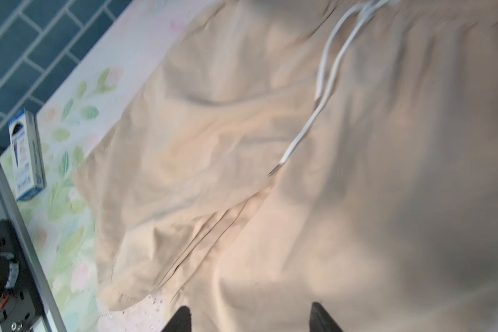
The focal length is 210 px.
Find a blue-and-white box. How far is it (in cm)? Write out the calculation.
Position in the image: (27, 159)
Endpoints: (12, 156), (40, 152)
Size in pixels = √((40 - 12)² + (156 - 152)²) = 28 px
Physical size ≈ 5.2 cm
Depth = focal length · physical size / size in pixels = 210 · 5.2 / 28 = 39.0 cm
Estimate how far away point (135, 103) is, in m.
0.373
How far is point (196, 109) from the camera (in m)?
0.330
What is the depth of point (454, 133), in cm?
22.9
